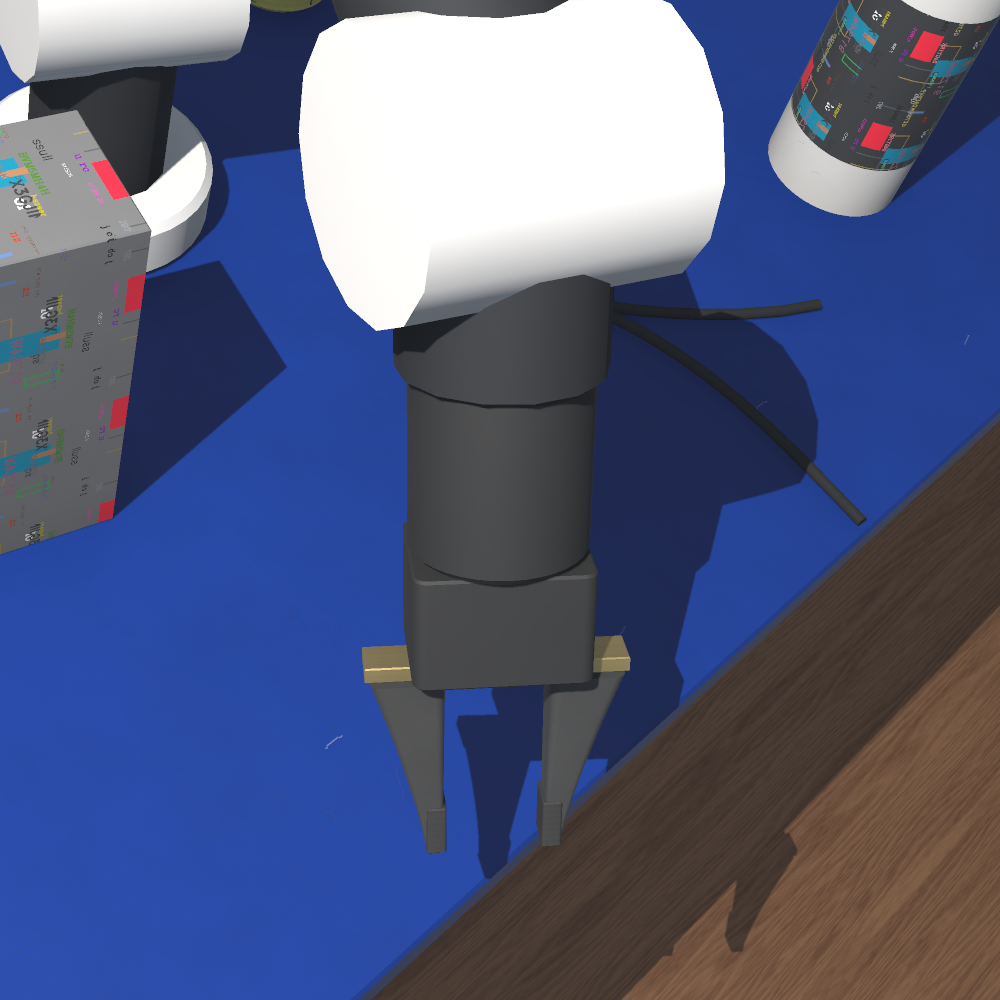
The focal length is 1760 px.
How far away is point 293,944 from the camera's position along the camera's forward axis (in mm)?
742

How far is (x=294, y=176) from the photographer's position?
101.1 cm

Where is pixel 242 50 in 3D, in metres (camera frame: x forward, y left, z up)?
(1.063, 0.156, 0.272)

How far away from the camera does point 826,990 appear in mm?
1798

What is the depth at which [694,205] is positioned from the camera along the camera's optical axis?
21.44 inches

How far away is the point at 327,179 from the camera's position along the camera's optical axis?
558 mm

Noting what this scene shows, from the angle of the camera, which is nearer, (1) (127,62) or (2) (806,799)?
(1) (127,62)

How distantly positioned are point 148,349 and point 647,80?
0.45m

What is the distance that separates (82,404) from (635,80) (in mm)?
330

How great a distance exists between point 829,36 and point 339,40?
59.6 centimetres

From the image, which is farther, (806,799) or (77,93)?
(806,799)

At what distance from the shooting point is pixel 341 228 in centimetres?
55.7

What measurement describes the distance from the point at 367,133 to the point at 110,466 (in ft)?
1.08

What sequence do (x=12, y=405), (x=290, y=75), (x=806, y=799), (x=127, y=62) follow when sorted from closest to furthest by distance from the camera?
1. (x=12, y=405)
2. (x=127, y=62)
3. (x=290, y=75)
4. (x=806, y=799)

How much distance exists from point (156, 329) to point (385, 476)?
0.14 m

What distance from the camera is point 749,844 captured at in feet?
6.16

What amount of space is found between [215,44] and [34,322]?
0.22 meters

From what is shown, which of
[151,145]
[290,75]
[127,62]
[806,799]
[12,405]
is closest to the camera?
[12,405]

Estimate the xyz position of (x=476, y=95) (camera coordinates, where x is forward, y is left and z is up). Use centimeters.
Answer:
(50.3, 0.7, 11.6)

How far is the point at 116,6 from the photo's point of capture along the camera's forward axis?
0.80 meters

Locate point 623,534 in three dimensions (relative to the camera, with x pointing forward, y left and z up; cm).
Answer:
(91.7, -6.4, -1.8)

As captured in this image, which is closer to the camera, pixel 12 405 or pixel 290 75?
pixel 12 405

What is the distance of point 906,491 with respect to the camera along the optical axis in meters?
0.99
